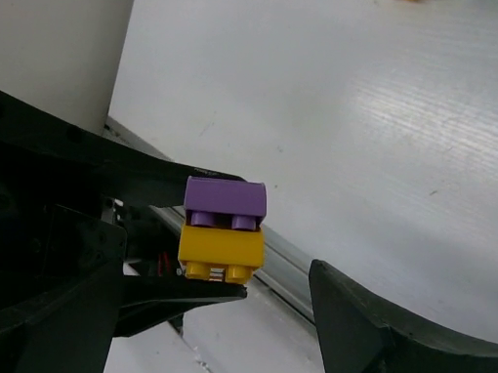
Query: Distance, please: fingertips to the purple lego at 231,204.
Result: About 1.0 inches
Query: What is the current distance between the fingertips and the yellow lego at 212,253?
Result: About 0.3 inches
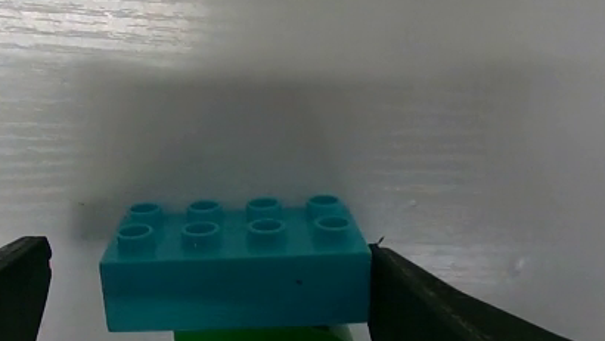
Query: Distance, please: fingertips to the teal lego at 263,264.
Result: About 0.9 inches
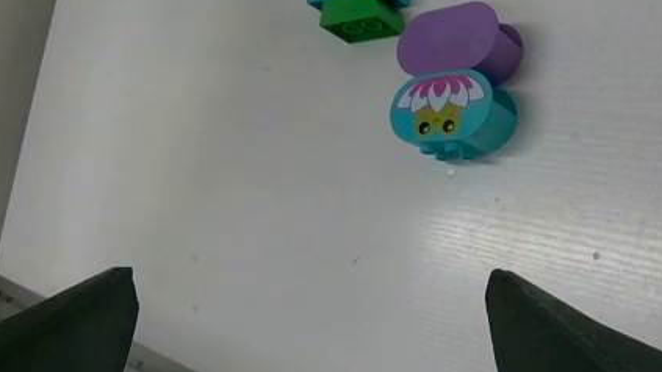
Query: Distance, please: fingertips to the purple lego at 464,36.
Result: About 8.7 inches
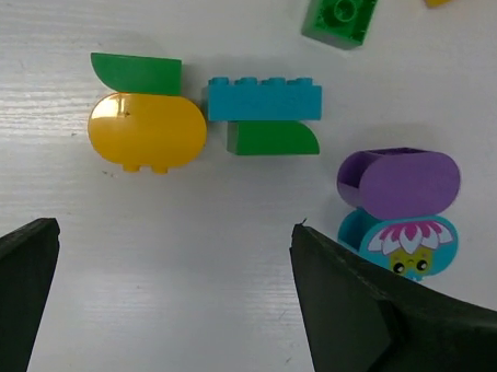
Query: Distance, please: fingertips to the green lego at 344,3.
Result: About 7.0 inches
